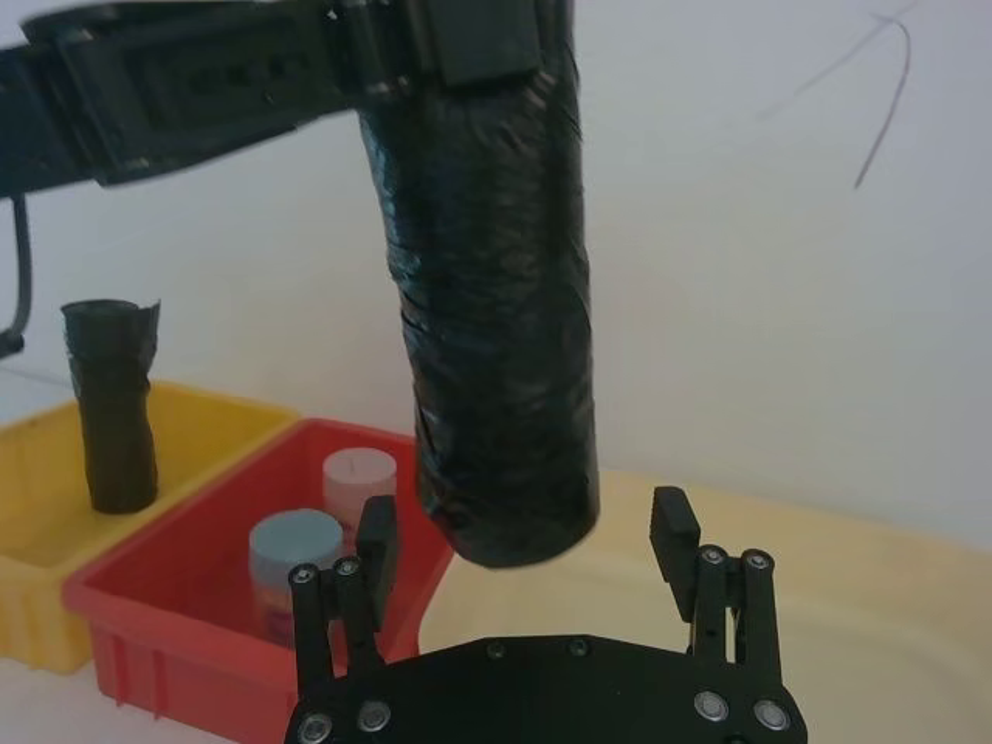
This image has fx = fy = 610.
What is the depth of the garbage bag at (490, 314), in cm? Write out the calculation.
Real size: about 10.7 cm
Edge pixels: (469, 96), (516, 567)
Apparent size = sqrt((516 - 469)^2 + (567 - 96)^2) = 473 px
Distance = focal length * real size / apparent size = 610 * 10.7 / 473 = 13.8 cm
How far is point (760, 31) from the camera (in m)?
0.38
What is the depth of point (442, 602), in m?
0.32
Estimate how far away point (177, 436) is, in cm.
53.7
